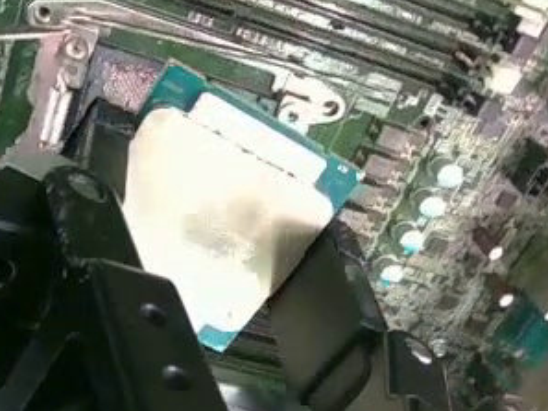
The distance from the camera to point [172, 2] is 21.7 cm.
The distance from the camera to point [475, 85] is 23.3 cm.
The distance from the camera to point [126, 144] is 13.8 cm.
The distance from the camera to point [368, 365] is 12.5 cm.
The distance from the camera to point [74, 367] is 8.7 cm.
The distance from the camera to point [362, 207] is 25.9 cm.
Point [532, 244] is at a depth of 27.7 cm.
